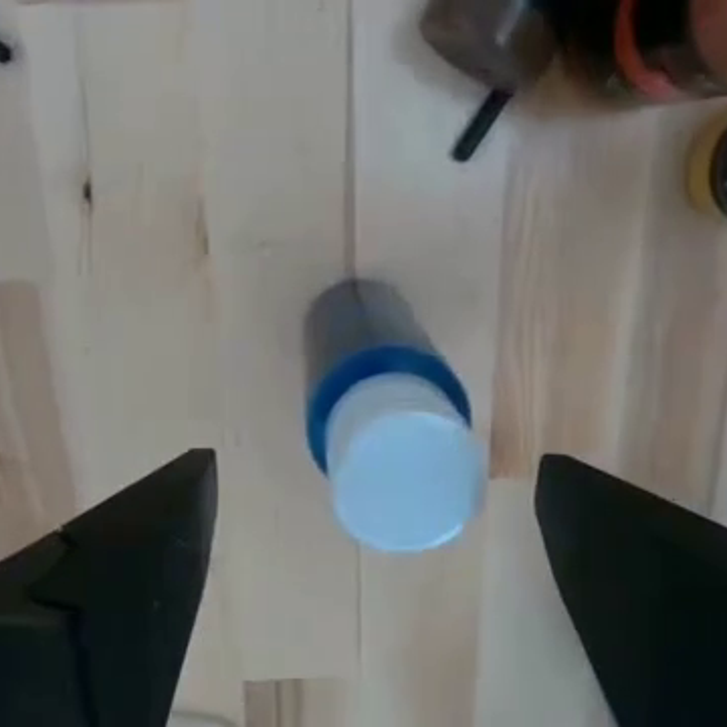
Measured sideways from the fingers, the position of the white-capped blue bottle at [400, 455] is 3 mm to the right.
